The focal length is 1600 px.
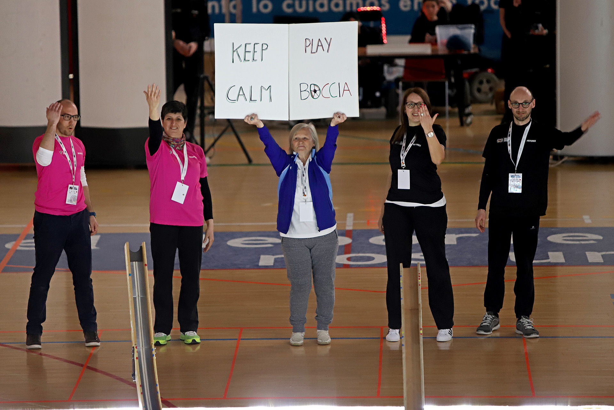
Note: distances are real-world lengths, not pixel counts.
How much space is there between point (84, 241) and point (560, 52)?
614 inches

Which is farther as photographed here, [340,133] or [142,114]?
[340,133]

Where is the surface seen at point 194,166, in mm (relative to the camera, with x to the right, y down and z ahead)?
(-759, -260, 10812)

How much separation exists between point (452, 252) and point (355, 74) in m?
6.18

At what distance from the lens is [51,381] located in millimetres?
9703

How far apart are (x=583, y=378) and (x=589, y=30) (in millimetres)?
15746

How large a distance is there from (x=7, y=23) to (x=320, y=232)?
56.4ft

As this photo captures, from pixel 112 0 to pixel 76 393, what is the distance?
17.4 meters

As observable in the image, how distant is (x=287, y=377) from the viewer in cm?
971

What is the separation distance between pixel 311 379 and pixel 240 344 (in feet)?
4.99

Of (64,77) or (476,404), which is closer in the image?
(476,404)

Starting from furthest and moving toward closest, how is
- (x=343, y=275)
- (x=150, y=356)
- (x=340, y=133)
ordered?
(x=340, y=133)
(x=343, y=275)
(x=150, y=356)

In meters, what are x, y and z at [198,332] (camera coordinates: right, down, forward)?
(-0.79, 0.92, 11.59)

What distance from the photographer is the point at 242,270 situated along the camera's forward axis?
15.1 m

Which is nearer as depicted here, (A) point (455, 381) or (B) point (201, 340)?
(A) point (455, 381)

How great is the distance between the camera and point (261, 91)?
33.1ft

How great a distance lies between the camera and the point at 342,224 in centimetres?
1886

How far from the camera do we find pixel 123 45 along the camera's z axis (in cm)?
2631

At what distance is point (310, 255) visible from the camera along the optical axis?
10.7 meters

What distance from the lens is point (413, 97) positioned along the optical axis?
34.5ft

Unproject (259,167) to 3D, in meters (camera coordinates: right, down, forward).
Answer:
(-0.82, -0.65, 27.73)

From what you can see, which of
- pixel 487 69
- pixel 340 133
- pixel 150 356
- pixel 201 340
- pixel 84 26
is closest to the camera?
pixel 150 356

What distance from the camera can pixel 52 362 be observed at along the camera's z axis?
10.4 meters
